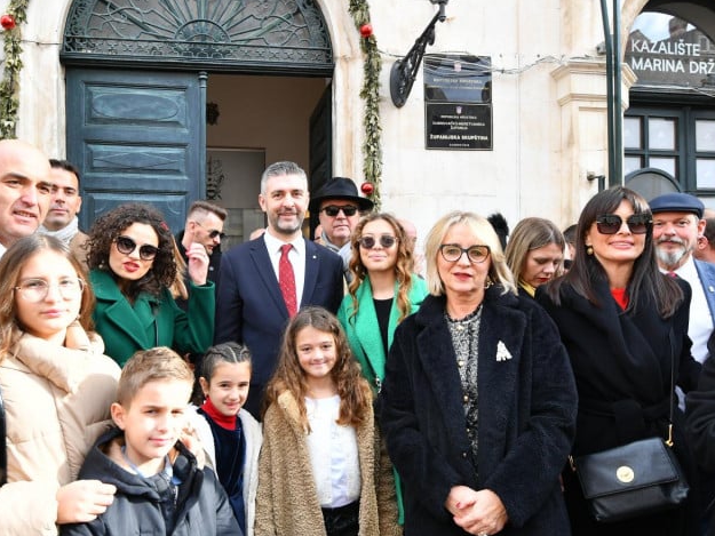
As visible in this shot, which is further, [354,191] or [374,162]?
[374,162]

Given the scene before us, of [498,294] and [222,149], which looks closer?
[498,294]

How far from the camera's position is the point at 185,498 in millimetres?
2081

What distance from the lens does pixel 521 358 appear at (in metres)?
2.49

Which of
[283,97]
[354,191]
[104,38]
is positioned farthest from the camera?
[283,97]

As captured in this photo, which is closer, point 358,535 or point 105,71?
point 358,535

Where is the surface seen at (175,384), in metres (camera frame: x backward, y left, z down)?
(-2.08, 0.56, 0.36)

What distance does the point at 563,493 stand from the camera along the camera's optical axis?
258 centimetres

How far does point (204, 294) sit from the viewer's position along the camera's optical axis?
11.6ft

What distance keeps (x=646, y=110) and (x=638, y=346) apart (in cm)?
658

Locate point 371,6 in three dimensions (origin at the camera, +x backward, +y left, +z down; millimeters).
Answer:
(-6978, -127, -2611)

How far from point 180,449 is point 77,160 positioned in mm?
5356

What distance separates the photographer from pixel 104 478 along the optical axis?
6.38 ft

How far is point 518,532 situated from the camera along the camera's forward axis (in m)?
2.38

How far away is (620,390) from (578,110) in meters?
5.15

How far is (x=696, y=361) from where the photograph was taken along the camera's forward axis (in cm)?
285

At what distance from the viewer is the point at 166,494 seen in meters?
2.04

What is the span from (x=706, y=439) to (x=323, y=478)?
1.48 metres

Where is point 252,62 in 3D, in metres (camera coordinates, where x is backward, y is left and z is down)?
(-7.01, 1.08, -2.09)

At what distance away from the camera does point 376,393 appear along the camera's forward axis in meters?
3.21

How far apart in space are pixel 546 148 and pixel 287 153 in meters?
5.36

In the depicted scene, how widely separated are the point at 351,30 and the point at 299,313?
4709mm

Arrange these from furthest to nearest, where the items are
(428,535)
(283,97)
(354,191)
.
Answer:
(283,97), (354,191), (428,535)
